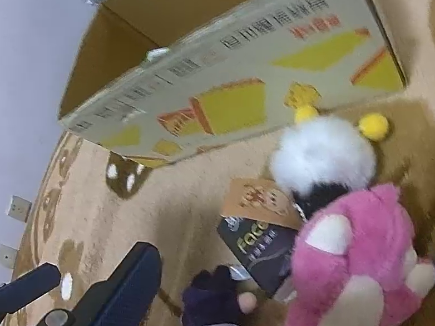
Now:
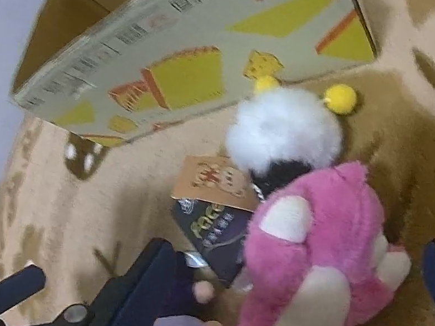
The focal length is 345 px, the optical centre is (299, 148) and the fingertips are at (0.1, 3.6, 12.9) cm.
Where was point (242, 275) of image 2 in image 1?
[284, 286]
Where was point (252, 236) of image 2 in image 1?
[299, 250]
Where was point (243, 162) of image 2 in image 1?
[287, 185]
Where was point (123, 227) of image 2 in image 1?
[166, 243]
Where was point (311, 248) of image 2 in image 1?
[350, 259]
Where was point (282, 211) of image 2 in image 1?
[326, 227]
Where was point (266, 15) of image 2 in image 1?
[307, 51]
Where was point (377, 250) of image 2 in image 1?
[408, 262]
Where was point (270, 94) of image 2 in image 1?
[311, 123]
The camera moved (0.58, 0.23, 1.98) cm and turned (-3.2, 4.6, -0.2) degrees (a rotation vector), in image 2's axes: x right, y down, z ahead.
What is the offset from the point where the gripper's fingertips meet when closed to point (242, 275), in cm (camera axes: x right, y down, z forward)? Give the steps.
Same point in image 1: (284, 286)
Lens distortion: too large to triangulate
Depth ≈ 17.2 cm
Right of the camera ≈ -3.0 cm
Down from the camera ≈ 6.7 cm
From the fingertips = (right, down, depth) − fingertips = (-3.0, 6.7, 17.2) − (0.1, 3.6, 12.9) = (-3.1, 3.1, 4.3) cm
Would closing now pinch that exact spot? no
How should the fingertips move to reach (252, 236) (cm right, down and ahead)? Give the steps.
Same point in image 1: (299, 250)
Lens distortion: small
With the camera's turn undone = (299, 250) rotated by (3.2, -4.6, 0.2) degrees = (271, 230)
Disparity in x = 271 − 252 = 19 px
Pixels from centre = 271 − 299 = -28 px
Depth = (focal length × move right − pixels from centre × move ahead) / disparity = (345 × 0.58 − (-28) × 1.98) / 19 = (200.1 − (-55.44)) / 19 = 255.54 / 19 = 13.4 cm
Right of the camera = (x − centre x) × depth / focal length = (252 − 299) × 13.4 / 345 = -1.8 cm
Down from the camera = (y − centre y) × depth / focal length = (236 − 148) × 13.4 / 345 = 3.4 cm
From the fingertips = (right, down, depth) − fingertips = (-1.8, 3.4, 13.4) − (0.1, 3.6, 12.9) = (-1.9, -0.2, 0.5) cm
Would closing now pinch that exact spot? yes
